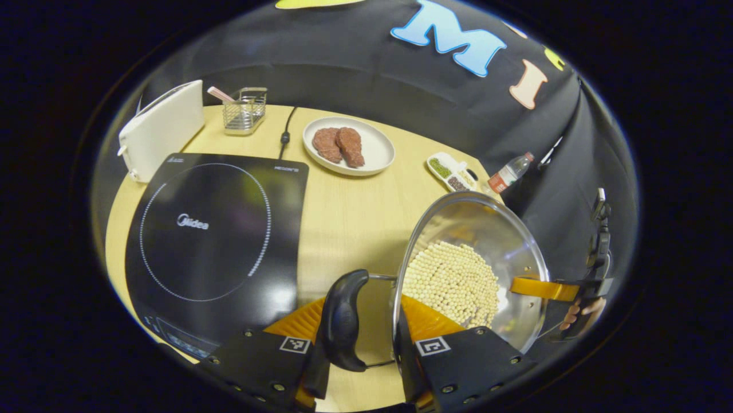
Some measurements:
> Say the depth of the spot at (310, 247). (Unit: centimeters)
20 centimeters
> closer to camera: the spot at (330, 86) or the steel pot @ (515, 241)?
The steel pot @ (515, 241)
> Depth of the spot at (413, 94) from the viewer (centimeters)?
39 centimeters
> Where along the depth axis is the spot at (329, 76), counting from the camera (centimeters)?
32 centimeters
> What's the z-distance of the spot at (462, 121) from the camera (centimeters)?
47 centimeters
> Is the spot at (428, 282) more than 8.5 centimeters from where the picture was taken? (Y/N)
Y
